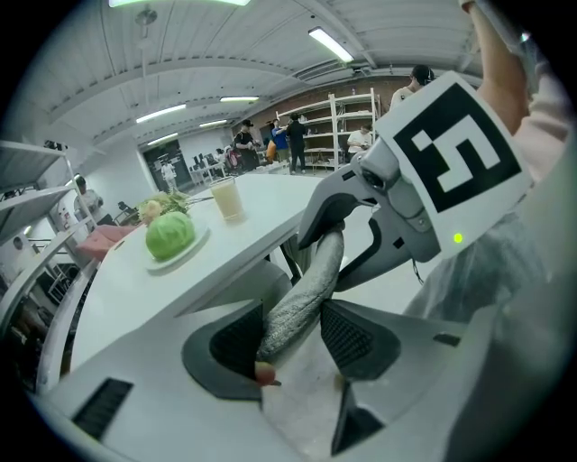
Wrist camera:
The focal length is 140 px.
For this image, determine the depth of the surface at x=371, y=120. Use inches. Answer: Around 94.8 inches.
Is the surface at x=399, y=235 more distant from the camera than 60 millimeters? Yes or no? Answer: Yes
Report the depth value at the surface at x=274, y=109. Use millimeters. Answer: 3810 millimeters or so.
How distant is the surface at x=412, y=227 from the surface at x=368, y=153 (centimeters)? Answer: 6.2 centimeters
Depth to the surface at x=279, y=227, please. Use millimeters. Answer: Maybe 232 millimeters.
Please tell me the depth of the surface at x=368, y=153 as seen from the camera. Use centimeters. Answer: I'd estimate 8.0 centimeters.
